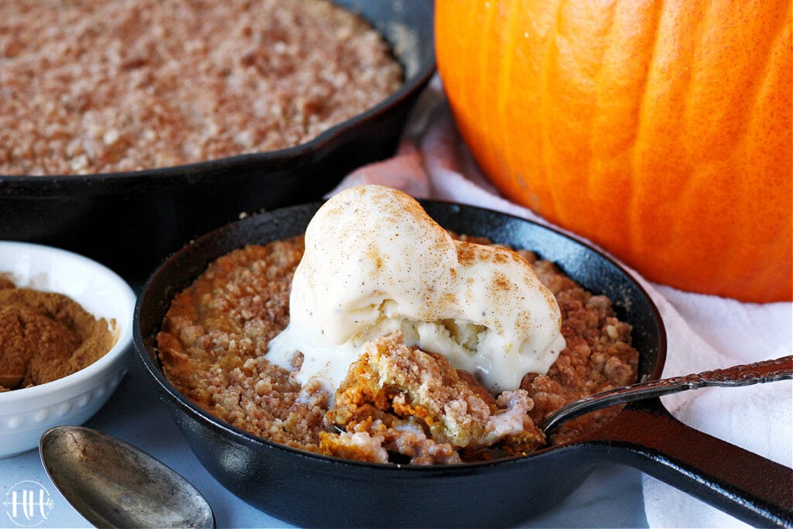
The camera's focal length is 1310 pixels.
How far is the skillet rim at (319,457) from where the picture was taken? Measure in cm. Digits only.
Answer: 39
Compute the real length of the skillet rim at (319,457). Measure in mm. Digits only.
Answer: 165
